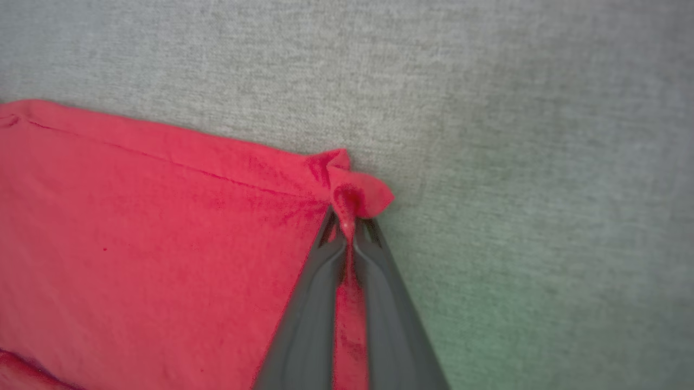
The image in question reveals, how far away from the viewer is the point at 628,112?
7.7 cm

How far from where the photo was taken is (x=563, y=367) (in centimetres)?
8.5

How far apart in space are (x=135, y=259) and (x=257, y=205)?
0.215 ft

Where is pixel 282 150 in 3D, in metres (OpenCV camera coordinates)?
(-0.023, -0.016, 0.098)

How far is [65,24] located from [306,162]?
146mm

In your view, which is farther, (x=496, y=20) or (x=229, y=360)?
(x=229, y=360)

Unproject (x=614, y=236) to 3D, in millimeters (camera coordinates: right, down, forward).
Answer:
(84, 14, 79)

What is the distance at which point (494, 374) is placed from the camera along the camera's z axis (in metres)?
0.09

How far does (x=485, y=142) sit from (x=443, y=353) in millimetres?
74

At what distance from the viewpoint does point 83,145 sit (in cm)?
11.7

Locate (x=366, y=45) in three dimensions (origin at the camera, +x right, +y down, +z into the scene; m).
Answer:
(0.007, -0.051, 0.091)

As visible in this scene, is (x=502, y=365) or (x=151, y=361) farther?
(x=151, y=361)

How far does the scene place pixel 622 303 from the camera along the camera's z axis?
80 mm

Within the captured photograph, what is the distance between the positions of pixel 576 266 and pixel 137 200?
0.549 ft

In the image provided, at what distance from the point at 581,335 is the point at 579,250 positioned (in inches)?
1.14

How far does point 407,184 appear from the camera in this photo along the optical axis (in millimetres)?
90

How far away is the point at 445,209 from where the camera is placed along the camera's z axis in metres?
0.09

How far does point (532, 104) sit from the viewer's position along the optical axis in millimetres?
82

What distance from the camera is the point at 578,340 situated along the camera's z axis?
83mm

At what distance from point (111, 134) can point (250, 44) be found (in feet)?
0.24
